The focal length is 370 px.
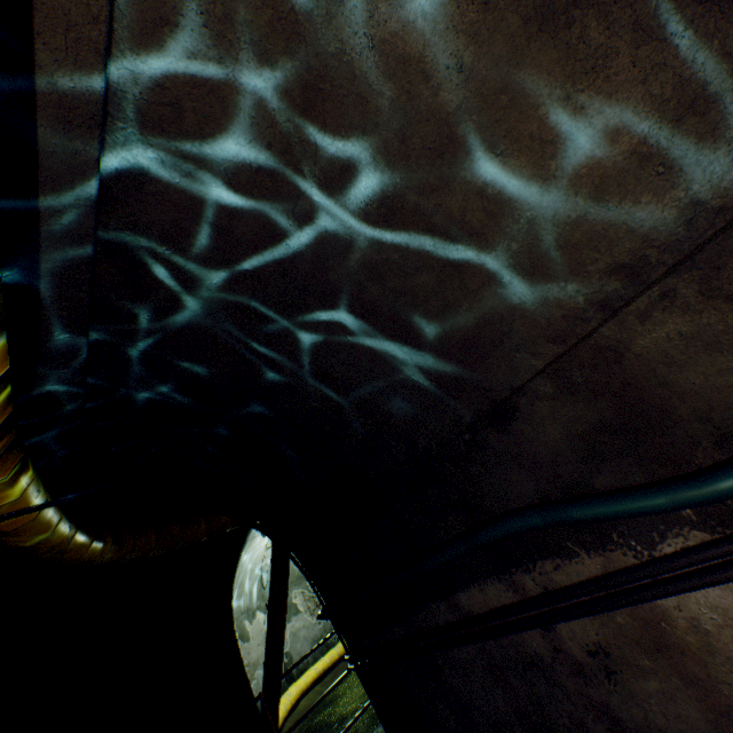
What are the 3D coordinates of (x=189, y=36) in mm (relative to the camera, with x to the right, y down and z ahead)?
(-668, -1248, 1384)

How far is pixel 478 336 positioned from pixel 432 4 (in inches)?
58.9

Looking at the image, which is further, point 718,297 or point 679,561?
point 679,561

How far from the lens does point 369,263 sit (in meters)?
2.13

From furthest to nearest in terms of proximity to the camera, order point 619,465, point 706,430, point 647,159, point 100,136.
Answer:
1. point 619,465
2. point 706,430
3. point 647,159
4. point 100,136

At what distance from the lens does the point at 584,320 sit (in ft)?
6.17

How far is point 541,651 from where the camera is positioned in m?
2.40

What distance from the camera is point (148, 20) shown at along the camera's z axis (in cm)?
132

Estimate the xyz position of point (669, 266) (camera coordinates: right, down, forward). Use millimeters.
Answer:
(1350, -446, 1633)

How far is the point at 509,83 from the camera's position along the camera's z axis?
1.54 meters

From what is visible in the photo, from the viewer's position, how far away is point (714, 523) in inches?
67.6

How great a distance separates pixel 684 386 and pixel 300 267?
2.05 meters

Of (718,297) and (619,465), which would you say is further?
(619,465)

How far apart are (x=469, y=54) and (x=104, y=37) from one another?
1.34 metres

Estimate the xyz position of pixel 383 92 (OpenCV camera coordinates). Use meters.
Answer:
(0.07, -1.20, 1.60)

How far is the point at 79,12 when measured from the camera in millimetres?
1162

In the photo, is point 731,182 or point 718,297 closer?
point 731,182

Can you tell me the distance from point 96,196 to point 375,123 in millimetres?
1272

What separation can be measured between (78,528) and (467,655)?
3.77 m

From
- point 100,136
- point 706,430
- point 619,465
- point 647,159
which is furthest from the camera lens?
point 619,465

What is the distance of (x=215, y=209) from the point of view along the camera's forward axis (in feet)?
6.22

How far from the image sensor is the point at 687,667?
1.86 metres

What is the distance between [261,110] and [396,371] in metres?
1.62
